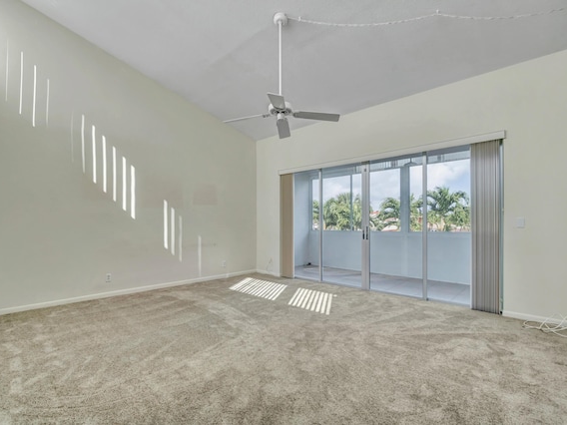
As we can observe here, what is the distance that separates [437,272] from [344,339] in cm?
244

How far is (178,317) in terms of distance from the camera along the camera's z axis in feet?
13.1

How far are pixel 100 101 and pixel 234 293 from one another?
151 inches

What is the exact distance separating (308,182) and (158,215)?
3.08 m

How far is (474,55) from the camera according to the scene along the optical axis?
3.70 metres

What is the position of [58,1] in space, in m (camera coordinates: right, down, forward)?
(-3.04, -2.85, 4.18)

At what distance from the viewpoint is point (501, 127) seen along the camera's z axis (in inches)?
153

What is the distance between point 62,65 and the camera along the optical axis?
4.64 meters

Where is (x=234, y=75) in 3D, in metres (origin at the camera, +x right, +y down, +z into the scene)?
(-0.80, -2.22, 4.95)

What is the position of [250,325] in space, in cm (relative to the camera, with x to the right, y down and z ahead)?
(-40, 136, 367)

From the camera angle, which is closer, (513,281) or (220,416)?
(220,416)

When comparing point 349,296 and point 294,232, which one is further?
point 294,232

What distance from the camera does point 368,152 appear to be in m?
5.22

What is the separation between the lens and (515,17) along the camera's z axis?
310 cm

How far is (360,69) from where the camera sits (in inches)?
168

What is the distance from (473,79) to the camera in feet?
13.4

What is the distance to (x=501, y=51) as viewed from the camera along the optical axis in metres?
3.59

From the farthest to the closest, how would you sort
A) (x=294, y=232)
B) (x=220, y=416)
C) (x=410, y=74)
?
1. (x=294, y=232)
2. (x=410, y=74)
3. (x=220, y=416)

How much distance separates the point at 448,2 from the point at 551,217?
2.70 m

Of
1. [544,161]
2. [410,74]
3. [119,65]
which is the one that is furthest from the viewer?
[119,65]

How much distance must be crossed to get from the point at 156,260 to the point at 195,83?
3243mm

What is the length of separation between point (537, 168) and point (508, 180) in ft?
1.03

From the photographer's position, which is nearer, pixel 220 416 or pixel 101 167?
pixel 220 416
